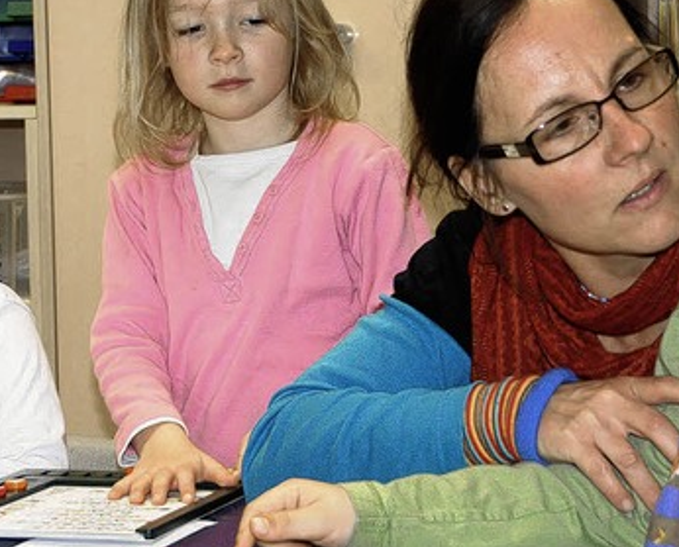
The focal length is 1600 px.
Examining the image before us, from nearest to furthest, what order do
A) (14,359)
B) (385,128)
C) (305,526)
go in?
1. (305,526)
2. (14,359)
3. (385,128)

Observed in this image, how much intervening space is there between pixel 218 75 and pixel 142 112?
21 centimetres

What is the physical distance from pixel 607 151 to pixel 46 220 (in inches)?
67.5

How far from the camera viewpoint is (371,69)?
2737 millimetres

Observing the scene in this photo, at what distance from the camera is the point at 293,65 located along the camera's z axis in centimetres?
213

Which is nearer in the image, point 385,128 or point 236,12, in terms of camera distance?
point 236,12

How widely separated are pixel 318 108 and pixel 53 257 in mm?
937

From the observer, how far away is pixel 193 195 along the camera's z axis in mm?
2153

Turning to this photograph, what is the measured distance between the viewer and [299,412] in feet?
4.78

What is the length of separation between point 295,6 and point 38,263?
1.03 meters

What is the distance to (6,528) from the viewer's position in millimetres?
1287

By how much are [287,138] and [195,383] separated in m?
0.36

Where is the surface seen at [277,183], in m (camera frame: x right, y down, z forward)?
(-0.08, -0.12, 2.10)

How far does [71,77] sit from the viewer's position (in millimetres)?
2918

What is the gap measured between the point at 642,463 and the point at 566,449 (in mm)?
68

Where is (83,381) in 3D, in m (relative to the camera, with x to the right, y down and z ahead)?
(-0.47, 0.20, 2.93)

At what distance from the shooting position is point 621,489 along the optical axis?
121 cm

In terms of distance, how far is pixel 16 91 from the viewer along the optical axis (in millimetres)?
2973

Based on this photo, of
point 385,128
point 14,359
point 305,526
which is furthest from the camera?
point 385,128

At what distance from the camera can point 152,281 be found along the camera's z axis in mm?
2137

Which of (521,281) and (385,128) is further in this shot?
(385,128)

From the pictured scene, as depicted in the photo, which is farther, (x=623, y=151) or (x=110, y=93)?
(x=110, y=93)

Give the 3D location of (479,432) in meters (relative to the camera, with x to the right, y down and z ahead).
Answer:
(0.12, 0.13, 1.35)
